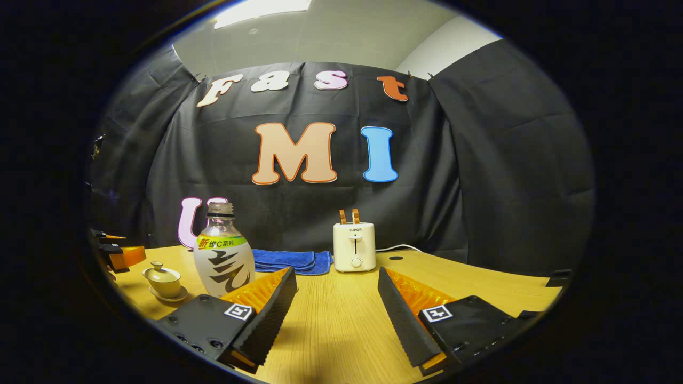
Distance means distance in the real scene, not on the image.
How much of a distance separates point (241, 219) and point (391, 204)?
25.93 inches

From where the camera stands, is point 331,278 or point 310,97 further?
point 310,97

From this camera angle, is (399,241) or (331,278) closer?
(331,278)

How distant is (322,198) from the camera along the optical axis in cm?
70.2

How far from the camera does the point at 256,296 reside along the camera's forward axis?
0.09 metres

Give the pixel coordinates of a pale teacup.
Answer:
(164, 279)

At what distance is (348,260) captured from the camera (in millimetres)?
444

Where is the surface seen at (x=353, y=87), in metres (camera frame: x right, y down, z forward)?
(0.061, -0.696, 0.790)

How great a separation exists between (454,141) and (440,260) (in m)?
0.73

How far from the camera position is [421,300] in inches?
3.45

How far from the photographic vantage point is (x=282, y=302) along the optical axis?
100 mm

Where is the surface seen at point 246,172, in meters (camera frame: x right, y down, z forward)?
(-0.425, -0.120, 0.671)

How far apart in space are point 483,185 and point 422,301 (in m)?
0.83

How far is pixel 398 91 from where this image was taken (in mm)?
833

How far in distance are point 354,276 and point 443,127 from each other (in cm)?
97.6

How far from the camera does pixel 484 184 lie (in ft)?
2.00

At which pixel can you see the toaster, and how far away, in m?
[355, 247], 0.449 m

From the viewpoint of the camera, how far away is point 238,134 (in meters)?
0.68

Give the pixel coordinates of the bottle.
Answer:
(223,262)

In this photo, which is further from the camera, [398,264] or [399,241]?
[399,241]
